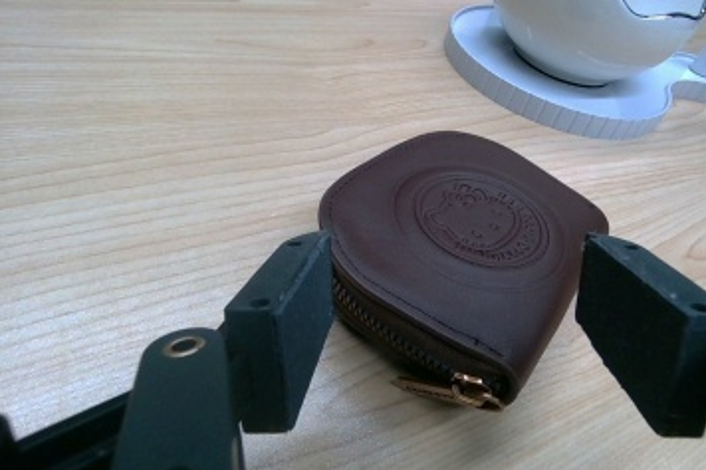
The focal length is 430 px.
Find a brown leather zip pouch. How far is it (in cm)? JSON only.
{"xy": [457, 225], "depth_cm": 14.6}
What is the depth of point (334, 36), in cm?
28.6
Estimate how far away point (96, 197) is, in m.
0.157
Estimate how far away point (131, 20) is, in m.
0.242
